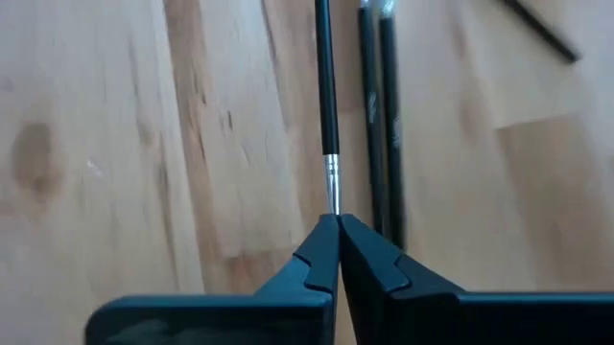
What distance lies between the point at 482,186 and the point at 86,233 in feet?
0.54

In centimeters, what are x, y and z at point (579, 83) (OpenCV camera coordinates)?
(11.6, -3.9, 13.4)

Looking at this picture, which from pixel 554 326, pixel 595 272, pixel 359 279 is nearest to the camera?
pixel 554 326

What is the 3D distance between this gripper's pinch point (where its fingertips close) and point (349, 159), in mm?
33

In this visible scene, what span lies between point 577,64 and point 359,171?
0.11 metres

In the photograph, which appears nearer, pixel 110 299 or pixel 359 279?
pixel 359 279

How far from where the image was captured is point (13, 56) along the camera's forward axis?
0.456 ft

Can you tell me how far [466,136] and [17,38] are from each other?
0.672ft

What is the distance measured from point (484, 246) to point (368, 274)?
0.08 metres

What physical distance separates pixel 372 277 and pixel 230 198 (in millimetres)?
80

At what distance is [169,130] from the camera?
0.13 meters

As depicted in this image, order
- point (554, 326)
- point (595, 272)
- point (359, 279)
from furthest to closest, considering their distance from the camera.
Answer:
point (595, 272)
point (359, 279)
point (554, 326)

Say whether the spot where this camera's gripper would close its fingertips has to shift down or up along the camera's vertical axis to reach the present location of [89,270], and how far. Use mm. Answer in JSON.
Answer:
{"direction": "down", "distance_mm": 22}

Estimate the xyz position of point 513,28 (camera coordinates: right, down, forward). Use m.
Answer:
(0.090, -0.065, 0.138)

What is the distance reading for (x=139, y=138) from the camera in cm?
13.3

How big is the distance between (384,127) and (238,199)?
68 mm

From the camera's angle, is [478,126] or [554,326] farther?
[478,126]

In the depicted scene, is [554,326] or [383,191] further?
[383,191]

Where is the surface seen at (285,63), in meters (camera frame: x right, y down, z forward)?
(-0.012, -0.048, 0.137)

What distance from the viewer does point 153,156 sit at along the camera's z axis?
13.2cm

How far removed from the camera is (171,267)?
0.13 m

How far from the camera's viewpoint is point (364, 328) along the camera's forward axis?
0.07 metres

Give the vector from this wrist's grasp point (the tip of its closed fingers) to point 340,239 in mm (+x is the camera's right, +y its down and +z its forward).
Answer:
(-3, 0, -24)

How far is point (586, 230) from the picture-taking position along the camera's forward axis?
12.5 cm

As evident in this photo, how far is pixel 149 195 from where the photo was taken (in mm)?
130

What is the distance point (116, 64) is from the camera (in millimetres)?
138

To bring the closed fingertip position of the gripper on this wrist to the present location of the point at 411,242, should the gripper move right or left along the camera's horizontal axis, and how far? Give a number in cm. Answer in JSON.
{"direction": "right", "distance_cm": 2.9}
